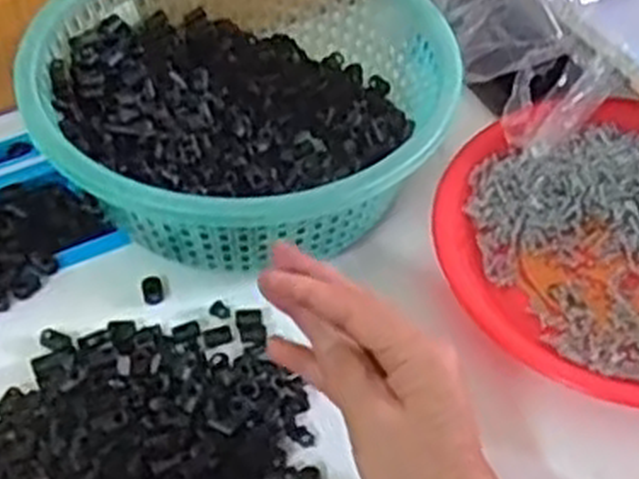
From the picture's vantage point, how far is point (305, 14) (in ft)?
2.175

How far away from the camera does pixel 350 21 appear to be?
648 millimetres

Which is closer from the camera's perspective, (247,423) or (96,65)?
(247,423)

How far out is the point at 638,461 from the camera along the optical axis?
468 millimetres

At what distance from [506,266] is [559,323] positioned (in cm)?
4.7

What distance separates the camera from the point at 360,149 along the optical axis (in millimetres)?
599

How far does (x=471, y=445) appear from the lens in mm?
411

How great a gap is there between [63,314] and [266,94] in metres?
0.199

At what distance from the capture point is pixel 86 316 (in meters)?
0.541

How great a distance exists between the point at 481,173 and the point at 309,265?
17.0 cm

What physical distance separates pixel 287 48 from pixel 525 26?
0.168 metres

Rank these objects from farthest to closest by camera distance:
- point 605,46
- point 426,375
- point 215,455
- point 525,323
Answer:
1. point 605,46
2. point 525,323
3. point 215,455
4. point 426,375

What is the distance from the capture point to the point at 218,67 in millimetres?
636

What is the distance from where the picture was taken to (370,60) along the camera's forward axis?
25.30 inches

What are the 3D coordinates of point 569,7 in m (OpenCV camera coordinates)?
(0.159, -0.147, 0.602)

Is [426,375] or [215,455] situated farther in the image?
[215,455]

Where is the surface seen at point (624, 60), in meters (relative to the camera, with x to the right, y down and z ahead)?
(0.185, -0.109, 0.573)

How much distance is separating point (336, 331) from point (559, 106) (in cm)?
24.0

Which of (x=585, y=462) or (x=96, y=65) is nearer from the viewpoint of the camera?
(x=585, y=462)

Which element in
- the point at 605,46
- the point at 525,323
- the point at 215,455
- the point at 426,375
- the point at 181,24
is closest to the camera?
the point at 426,375

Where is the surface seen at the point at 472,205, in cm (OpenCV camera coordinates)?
(9.2, -2.1, 57.7)

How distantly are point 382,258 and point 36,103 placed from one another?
0.686ft

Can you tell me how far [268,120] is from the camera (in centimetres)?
62.8
